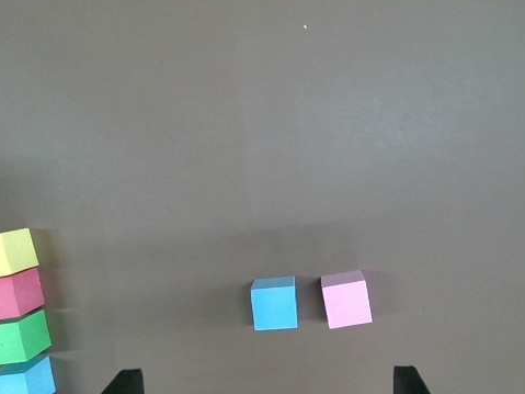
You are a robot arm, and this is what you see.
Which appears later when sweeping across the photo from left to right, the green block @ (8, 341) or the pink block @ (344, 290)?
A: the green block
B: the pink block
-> B
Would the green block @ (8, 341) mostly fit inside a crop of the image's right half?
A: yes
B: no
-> B
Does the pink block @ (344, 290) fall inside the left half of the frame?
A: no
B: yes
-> A
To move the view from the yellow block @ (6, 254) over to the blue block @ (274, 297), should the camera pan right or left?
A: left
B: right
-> B
